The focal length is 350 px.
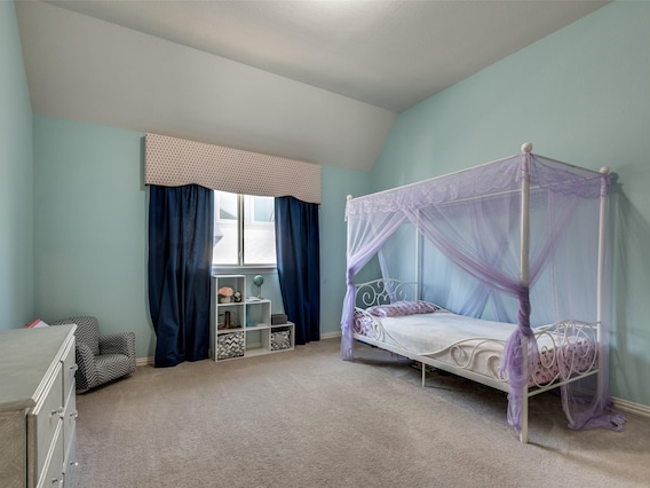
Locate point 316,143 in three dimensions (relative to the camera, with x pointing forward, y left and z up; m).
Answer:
(5.14, 0.12, 1.48)

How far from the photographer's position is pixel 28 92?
3.48 metres

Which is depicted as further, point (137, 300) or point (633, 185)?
point (137, 300)

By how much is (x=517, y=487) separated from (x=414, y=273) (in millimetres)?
3144

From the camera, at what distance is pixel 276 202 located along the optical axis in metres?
5.00

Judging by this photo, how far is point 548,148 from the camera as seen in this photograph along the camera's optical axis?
3.45 meters

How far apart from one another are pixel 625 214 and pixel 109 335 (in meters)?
5.19

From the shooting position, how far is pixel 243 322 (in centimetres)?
447

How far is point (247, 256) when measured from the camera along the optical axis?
491 centimetres

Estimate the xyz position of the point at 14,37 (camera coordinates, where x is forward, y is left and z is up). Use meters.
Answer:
(2.96, 2.58, 1.72)

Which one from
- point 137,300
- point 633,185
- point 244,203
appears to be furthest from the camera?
point 244,203

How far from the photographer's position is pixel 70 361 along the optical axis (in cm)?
185

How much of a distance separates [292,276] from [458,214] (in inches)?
95.6

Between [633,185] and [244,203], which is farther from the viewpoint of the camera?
[244,203]

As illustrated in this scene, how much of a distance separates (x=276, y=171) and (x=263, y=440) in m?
3.46

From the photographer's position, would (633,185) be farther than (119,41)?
No

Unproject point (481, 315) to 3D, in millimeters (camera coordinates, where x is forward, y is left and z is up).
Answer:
(4016, -1837, -842)

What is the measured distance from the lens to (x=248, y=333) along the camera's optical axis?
4.80 meters

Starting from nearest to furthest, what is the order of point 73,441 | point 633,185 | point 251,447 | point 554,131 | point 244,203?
point 73,441 → point 251,447 → point 633,185 → point 554,131 → point 244,203

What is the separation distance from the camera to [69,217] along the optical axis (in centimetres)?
379

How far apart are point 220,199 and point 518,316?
377cm

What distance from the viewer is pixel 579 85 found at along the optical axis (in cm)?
322

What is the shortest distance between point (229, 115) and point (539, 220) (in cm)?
362
